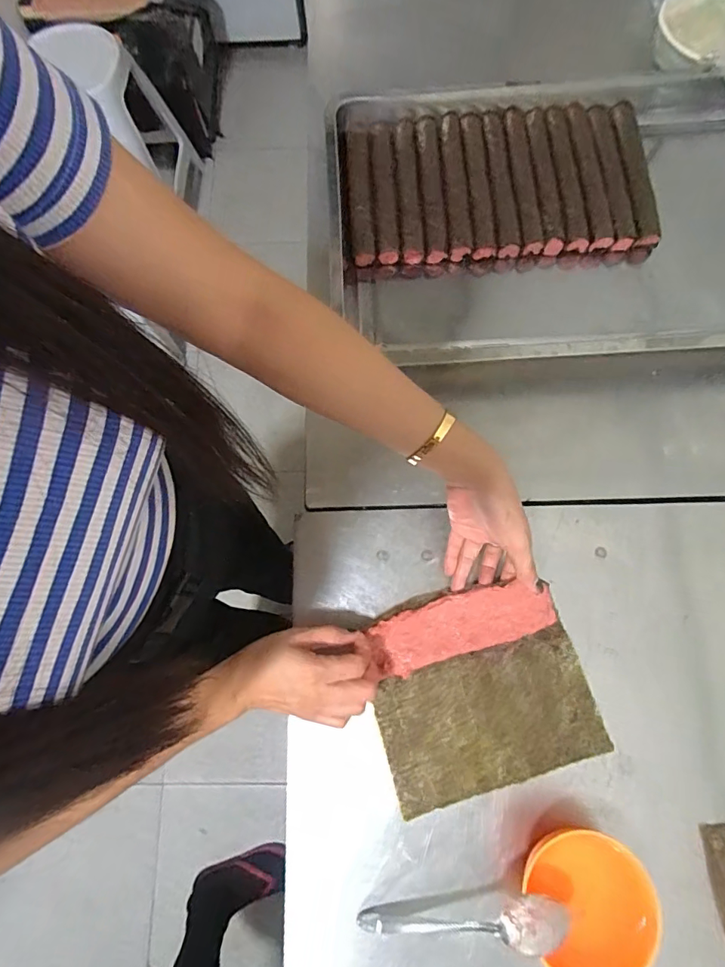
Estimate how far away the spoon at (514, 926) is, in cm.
38.3
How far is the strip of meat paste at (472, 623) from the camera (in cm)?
45.1
